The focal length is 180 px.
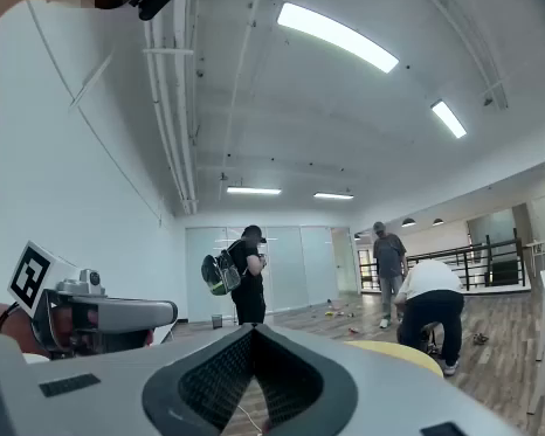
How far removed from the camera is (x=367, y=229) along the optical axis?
5704mm

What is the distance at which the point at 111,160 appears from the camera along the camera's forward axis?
1213mm

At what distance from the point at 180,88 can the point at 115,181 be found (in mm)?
1074

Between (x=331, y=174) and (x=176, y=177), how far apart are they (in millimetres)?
4135

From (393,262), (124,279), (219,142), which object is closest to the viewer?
(124,279)

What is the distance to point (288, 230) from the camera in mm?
5095

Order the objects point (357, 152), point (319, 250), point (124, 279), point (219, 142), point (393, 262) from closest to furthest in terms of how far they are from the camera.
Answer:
point (124, 279), point (393, 262), point (219, 142), point (357, 152), point (319, 250)

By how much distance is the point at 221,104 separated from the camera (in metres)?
2.562

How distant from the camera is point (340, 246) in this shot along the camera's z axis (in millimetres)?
5932

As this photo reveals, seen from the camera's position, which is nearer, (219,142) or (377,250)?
(377,250)

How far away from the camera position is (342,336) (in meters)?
2.365

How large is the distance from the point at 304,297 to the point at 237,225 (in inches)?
109.04

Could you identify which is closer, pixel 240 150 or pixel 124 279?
pixel 124 279

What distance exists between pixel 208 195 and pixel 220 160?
3.465 feet

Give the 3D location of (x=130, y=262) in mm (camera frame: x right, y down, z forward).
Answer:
(-1517, 449, 1501)

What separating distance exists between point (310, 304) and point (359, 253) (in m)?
2.708

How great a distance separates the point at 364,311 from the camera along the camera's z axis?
3467 millimetres

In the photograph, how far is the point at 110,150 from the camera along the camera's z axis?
3.851 feet

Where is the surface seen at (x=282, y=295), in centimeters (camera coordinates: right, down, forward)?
(29.5, 206.1, 446.6)

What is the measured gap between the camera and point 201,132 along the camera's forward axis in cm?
305.3

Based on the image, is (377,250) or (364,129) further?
(364,129)

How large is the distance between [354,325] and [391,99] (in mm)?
4076

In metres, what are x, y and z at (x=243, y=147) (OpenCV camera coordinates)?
(-0.593, -1.521, 3.683)
